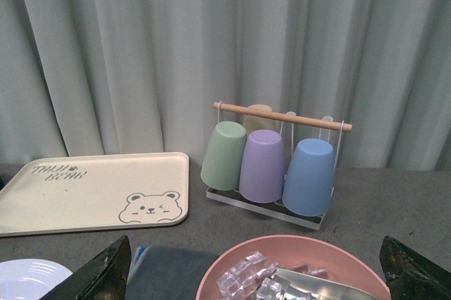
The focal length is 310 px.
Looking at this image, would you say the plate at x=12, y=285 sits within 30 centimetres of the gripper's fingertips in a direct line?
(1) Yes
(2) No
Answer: 2
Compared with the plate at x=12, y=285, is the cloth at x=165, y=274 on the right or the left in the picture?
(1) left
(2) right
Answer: 2
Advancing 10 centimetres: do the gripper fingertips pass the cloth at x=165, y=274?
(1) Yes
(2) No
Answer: 2
